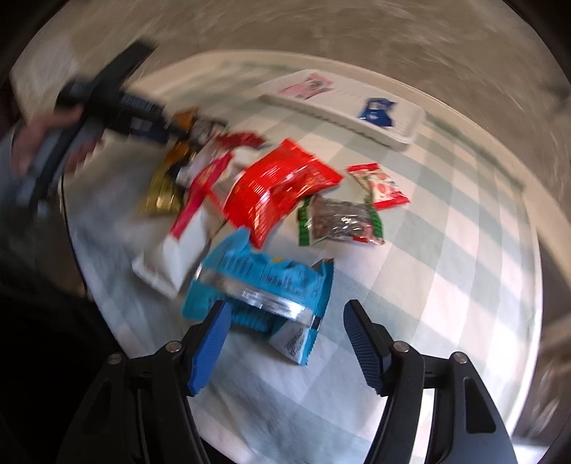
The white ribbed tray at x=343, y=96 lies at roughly three hundred fifty-two millimetres from the camera.
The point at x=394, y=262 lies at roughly one hundred eighty-seven millimetres from the camera.
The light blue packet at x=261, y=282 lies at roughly one hundred forty millimetres from the camera.
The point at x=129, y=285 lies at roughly one hundred seventy-two millimetres from the camera.
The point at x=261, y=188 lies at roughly one hundred seventy-two millimetres from the camera.
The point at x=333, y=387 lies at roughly one hundred thirty-eight millimetres from the camera.
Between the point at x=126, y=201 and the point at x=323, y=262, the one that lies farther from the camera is the point at x=126, y=201.
